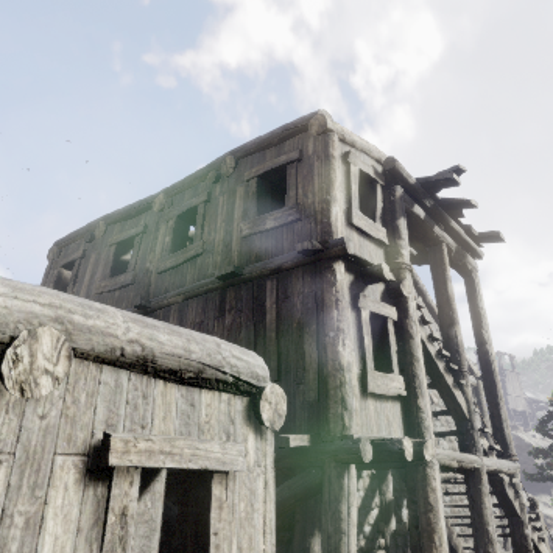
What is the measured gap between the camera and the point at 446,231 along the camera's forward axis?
12498 millimetres

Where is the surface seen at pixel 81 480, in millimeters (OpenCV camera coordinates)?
(-1226, 1307, 3510)

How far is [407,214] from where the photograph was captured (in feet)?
33.5

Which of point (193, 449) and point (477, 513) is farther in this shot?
point (477, 513)

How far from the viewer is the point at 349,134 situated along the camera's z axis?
30.1 ft

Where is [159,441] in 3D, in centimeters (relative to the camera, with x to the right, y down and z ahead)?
(-82, 120, 387)

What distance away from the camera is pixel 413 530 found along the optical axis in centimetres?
755

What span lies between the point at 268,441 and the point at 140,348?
1.66 metres

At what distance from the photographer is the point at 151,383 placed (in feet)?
13.5

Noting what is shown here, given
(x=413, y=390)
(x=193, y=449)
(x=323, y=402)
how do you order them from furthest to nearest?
(x=413, y=390)
(x=323, y=402)
(x=193, y=449)

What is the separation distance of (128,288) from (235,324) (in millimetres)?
3668

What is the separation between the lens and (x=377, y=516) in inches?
405

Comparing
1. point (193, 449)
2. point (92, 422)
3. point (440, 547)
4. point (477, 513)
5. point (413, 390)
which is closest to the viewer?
point (92, 422)

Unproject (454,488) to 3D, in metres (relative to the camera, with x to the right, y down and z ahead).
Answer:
(4.88, 5.75, 13.41)

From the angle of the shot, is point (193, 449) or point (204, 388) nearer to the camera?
point (193, 449)

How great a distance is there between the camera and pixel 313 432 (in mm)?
6795

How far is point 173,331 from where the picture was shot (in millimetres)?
4390

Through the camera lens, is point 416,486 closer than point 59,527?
No

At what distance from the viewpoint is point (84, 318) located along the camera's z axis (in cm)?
373

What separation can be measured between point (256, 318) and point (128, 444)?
4.59 metres

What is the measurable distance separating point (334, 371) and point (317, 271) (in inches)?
62.6

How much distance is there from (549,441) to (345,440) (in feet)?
120

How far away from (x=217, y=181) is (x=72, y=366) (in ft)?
23.2
